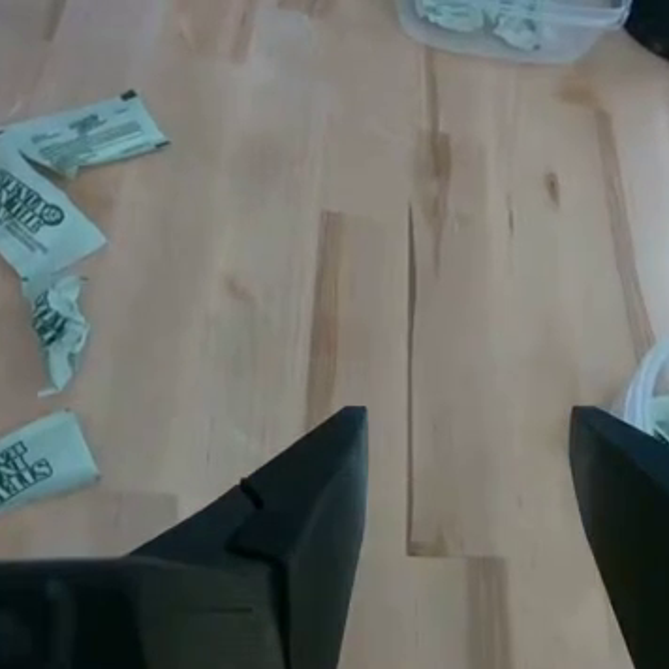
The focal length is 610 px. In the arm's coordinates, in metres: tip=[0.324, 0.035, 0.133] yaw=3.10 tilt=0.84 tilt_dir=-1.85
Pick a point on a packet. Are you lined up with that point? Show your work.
Packet: pixel (34, 466)
Spot straight below the gripper: (358, 539)
Offset right in the picture: about -0.115 m
Offset up in the picture: about 0.019 m
Picture right, in the arm's axes = (cos(yaw), sin(yaw)) = (cos(3.10), sin(3.10)) = (-0.999, 0.042)
Picture up, in the arm's axes = (-sin(yaw), cos(yaw)) = (-0.042, -0.999)
Move = offset right * picture right + offset up * picture up = -0.115 * (-0.999, 0.042) + 0.019 * (-0.042, -0.999) = (0.114, -0.024) m
New position = tip + move = (0.324, 0.035) + (0.114, -0.024) = (0.438, 0.011) m
Distance to move = sqrt(0.114^2 + (-0.024)^2) = 0.116 m
Lined up (within 0.02 m)? 0.116 >= 0.02, so no
